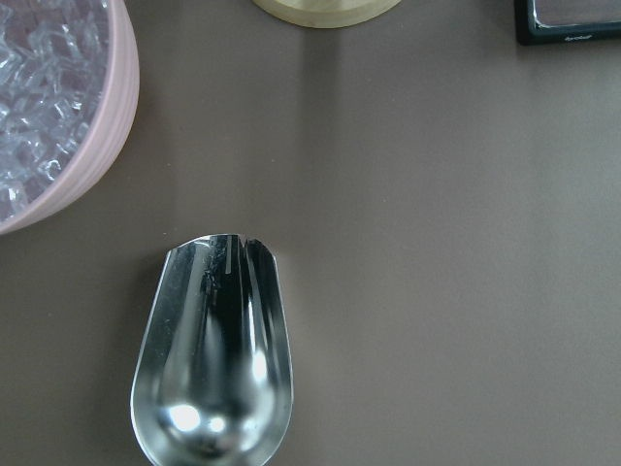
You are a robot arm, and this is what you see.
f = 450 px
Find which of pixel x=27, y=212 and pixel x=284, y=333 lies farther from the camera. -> pixel x=284, y=333
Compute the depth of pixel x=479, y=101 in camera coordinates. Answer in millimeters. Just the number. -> 294
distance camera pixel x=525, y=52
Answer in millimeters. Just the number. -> 292
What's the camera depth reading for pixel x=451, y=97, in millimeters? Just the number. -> 296
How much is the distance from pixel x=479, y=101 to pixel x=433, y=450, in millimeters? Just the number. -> 233
